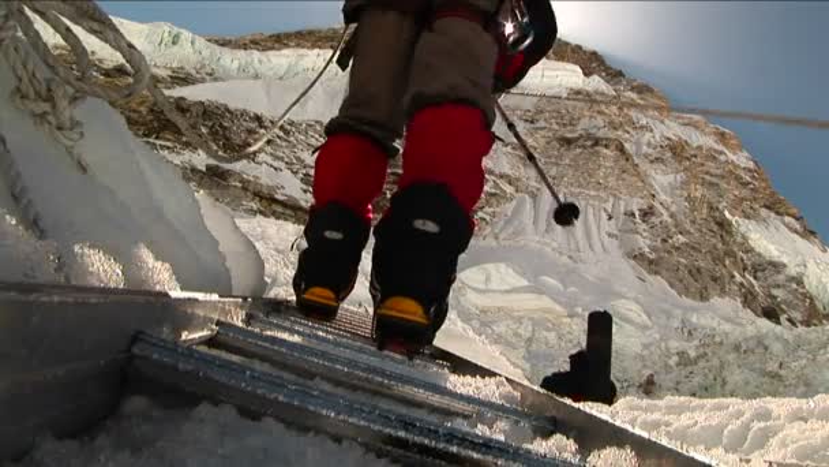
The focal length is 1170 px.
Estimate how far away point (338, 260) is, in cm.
230.3
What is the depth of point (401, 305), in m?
2.064
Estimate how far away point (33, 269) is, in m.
1.819
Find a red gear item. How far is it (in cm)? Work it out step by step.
Location: (447, 150)
Edge pixels: (435, 105), (466, 212)
Span in pixels = √((466 - 435)² + (212 - 105)²) = 111 px
True span ≈ 20.1 cm
Distance from the camera = focal length · true span / span in pixels = 1170 · 20.1 / 111 = 211.9 cm
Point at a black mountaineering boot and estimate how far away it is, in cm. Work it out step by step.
Location: (416, 265)
Edge pixels: (398, 348), (432, 185)
Span in pixels = √((432 - 398)² + (348 - 185)²) = 167 px
True span ≈ 29.6 cm
Distance from the camera = focal length · true span / span in pixels = 1170 · 29.6 / 167 = 207.4 cm
